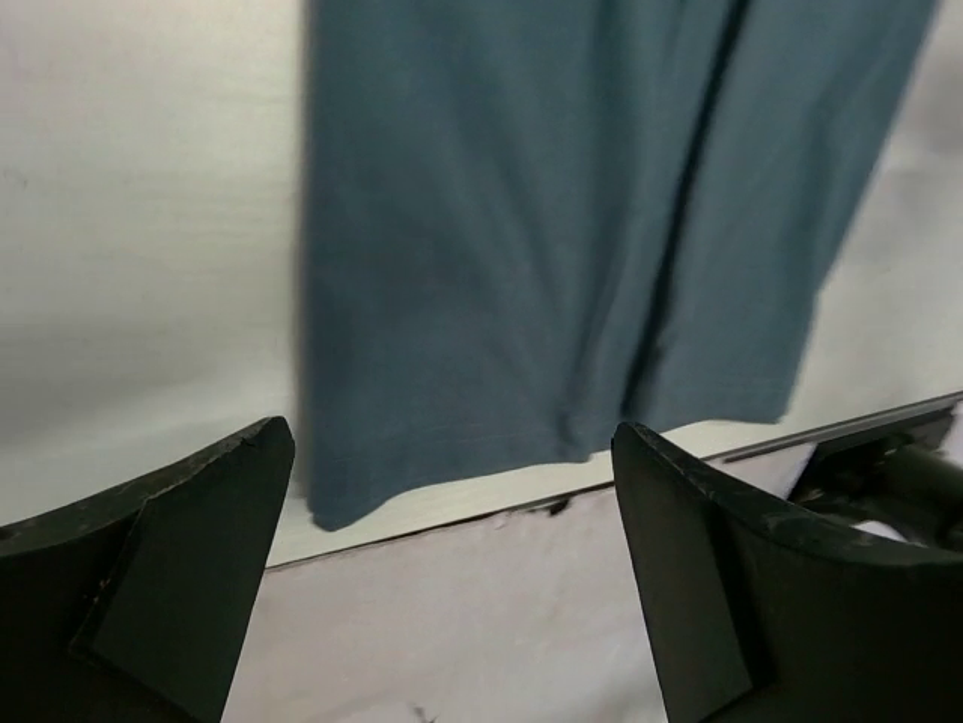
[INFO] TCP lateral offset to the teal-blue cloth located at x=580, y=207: right 0.042 metres
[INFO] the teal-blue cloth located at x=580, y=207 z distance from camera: 0.202 metres
